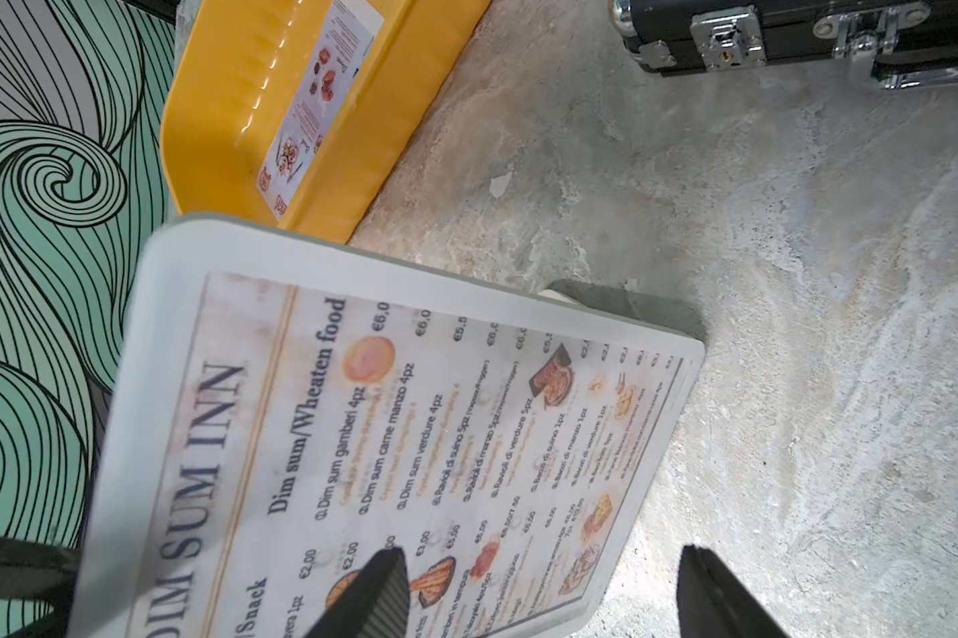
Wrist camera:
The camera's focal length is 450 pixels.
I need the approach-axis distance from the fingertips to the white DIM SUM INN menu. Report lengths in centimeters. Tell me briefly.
Around 4 centimetres to go.
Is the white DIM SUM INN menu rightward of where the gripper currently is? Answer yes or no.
no
